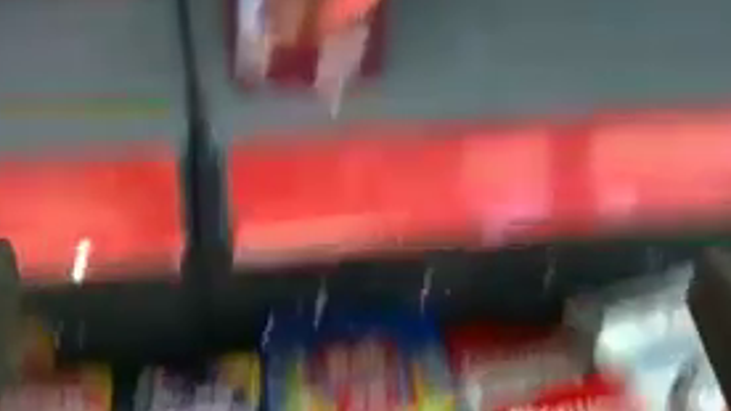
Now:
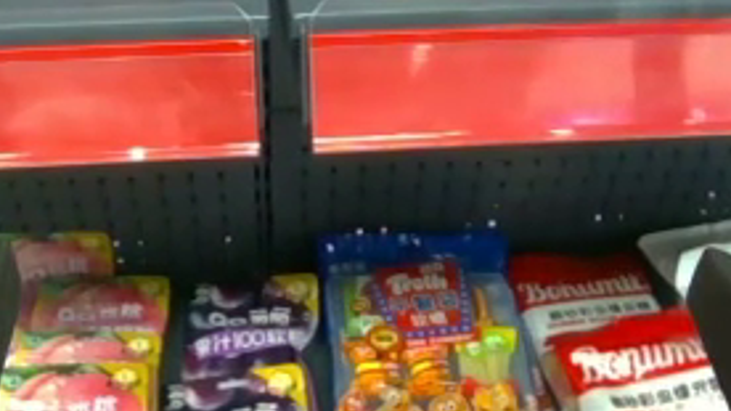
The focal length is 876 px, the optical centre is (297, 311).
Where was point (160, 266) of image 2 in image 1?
[102, 356]
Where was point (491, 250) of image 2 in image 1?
[423, 326]
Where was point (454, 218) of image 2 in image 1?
[386, 296]
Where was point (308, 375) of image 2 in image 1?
out of view
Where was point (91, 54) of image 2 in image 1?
[20, 171]
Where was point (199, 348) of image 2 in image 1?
out of view
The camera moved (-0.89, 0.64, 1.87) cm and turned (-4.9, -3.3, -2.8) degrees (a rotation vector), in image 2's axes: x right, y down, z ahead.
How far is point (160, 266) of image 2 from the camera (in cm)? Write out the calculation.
Same point in image 1: (102, 356)
Lens distortion: small
Corrected for the turn = (102, 356) rotated by (4.9, 3.3, 2.8) degrees = (154, 273)
Parallax in y = 273 − 266 = 7 px, too small to triangulate
Estimated depth ≈ 81.8 cm
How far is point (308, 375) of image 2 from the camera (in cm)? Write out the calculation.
Same point in image 1: out of view, so can't triangulate
Estimated depth ≈ 70.8 cm
